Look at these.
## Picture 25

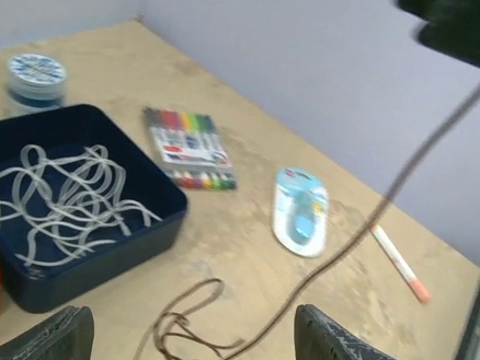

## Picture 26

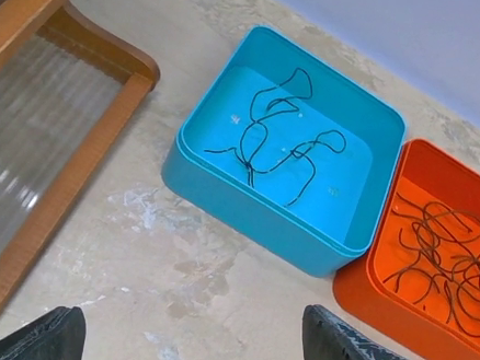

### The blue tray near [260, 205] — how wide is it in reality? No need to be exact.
20 cm

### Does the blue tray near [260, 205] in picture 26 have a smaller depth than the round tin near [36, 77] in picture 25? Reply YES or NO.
YES

